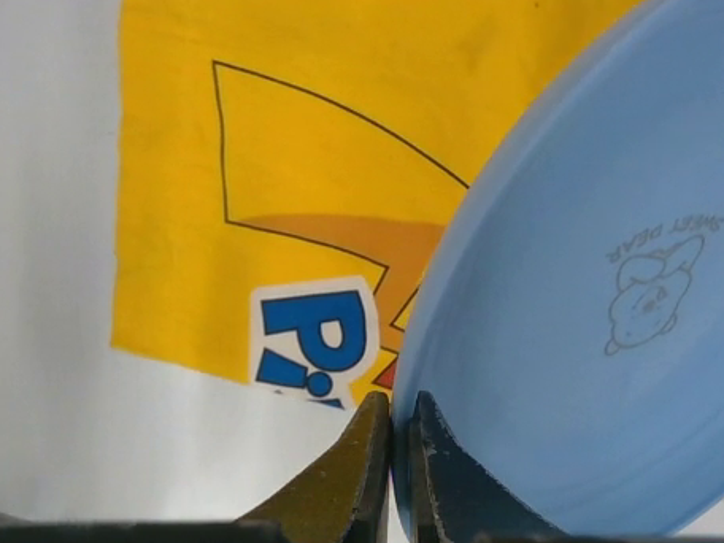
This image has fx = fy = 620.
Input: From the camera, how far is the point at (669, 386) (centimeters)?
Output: Around 20.0 cm.
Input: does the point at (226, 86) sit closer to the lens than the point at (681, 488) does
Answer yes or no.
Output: No.
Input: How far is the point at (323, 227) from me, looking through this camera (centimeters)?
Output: Around 37.5 cm.
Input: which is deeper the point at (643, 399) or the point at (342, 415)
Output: The point at (342, 415).
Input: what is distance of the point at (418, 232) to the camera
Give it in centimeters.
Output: Around 36.0 cm.
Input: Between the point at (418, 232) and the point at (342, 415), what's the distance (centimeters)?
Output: Around 12.8 cm.
